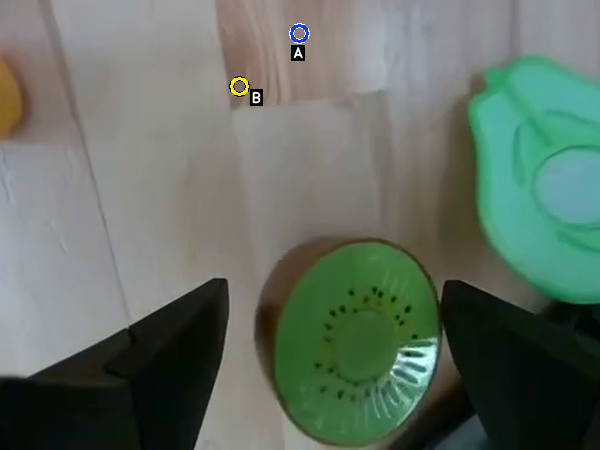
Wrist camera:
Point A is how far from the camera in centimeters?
10.8
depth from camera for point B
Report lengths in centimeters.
11.1
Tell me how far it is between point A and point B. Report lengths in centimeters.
2.1
